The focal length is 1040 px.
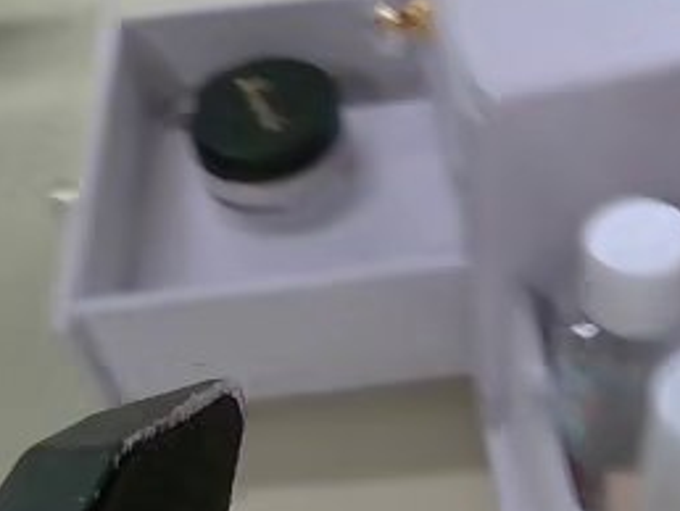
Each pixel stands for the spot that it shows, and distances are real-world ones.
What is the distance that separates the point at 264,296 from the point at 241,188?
0.251 feet

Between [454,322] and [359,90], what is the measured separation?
0.428ft

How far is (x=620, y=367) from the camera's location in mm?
215

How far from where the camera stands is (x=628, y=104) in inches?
9.15

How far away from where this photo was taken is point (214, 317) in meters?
0.295

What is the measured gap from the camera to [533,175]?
0.805 ft

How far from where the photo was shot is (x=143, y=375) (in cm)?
31.2

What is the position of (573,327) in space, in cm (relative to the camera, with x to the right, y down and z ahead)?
(5.2, 1.6, 22.7)

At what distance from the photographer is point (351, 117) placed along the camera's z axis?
0.395 meters

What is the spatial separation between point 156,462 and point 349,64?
0.326 m

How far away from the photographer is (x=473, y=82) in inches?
9.33

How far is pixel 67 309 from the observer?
293 millimetres

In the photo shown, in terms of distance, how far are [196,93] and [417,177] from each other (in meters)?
0.081

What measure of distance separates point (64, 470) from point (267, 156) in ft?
0.901

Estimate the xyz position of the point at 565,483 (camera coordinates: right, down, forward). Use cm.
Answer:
(5.1, 5.2, 23.0)

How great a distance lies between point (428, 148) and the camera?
0.379 m

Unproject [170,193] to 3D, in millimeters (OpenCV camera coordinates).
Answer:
(-58, -21, 379)
